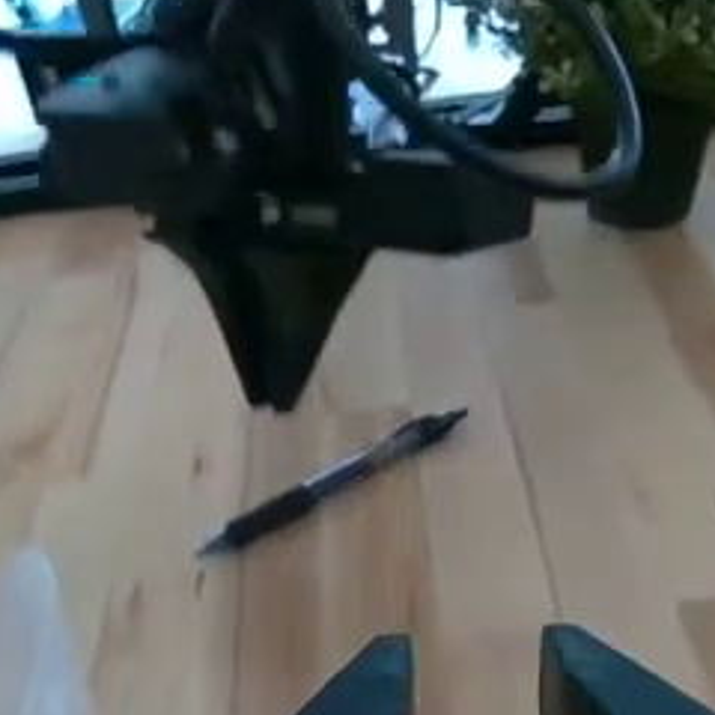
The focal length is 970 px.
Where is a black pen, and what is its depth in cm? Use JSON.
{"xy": [335, 481], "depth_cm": 42.8}
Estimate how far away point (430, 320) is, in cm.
53.4
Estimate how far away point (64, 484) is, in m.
0.46
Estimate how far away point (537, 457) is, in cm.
43.3
